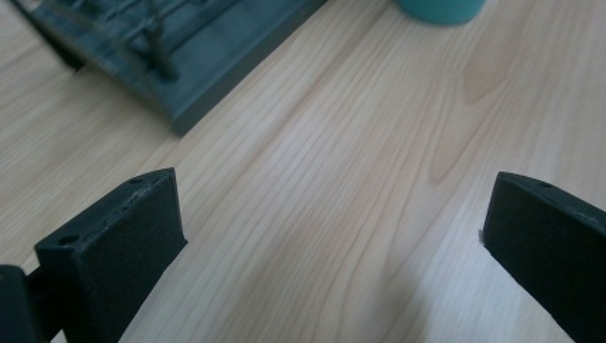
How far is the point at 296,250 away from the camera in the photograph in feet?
0.42

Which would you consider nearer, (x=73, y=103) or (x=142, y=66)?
(x=142, y=66)

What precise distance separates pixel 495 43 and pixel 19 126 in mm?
282

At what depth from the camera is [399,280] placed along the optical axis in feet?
0.40

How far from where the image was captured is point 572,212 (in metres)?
0.07

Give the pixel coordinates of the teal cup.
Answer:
(439, 7)

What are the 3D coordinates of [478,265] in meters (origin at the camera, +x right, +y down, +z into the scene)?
(0.071, 0.038, 0.124)

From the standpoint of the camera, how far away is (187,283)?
124 mm

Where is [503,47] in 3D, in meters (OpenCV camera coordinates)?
(0.125, -0.076, 0.190)

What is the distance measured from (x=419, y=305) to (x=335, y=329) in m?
0.03

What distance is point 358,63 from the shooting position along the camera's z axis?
186mm

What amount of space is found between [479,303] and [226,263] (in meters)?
0.10

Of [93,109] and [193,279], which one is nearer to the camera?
[193,279]

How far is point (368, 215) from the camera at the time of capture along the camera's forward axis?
0.14m

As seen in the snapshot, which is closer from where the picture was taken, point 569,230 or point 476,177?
point 569,230

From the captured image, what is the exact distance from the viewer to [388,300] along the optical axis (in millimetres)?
118

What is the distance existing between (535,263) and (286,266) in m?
0.08

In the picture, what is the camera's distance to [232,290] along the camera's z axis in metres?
0.12
